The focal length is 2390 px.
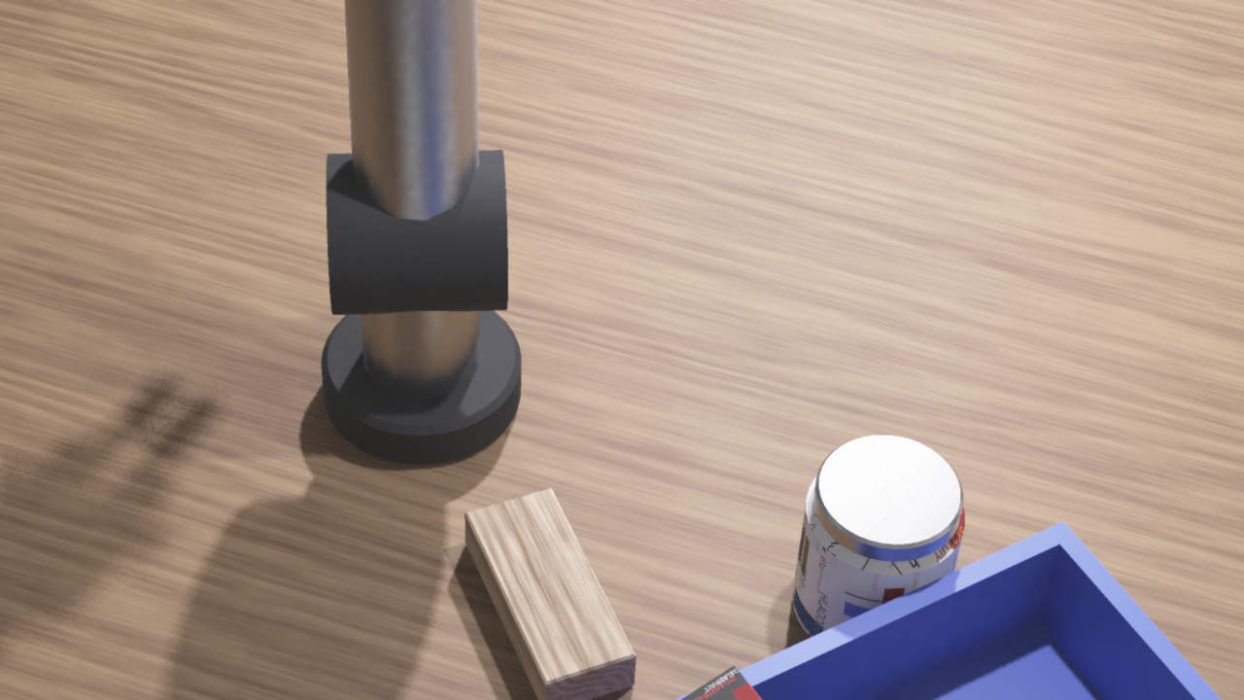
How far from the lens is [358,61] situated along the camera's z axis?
131.4 cm

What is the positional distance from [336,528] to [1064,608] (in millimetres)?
429

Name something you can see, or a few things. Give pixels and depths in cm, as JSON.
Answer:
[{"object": "jar", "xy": [875, 529], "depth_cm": 130.4}]

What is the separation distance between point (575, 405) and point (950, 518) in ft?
0.948

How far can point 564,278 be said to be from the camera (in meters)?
1.580

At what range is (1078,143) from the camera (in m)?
1.693

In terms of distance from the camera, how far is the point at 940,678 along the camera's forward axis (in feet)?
4.486

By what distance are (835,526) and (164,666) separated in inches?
15.25

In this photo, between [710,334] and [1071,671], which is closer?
[1071,671]

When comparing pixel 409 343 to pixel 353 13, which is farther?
pixel 409 343

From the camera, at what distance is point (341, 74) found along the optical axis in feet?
5.617

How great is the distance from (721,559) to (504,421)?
0.533 ft

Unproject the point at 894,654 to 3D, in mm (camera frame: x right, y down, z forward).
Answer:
(152, 170, 1332)

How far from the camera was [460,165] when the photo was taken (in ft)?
4.431

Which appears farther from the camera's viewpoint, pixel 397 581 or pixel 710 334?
pixel 710 334

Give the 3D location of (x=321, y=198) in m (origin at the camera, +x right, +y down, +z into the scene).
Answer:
(-0.204, -0.102, 1.623)

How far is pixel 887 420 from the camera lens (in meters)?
1.505

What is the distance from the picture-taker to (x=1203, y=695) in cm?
127.8
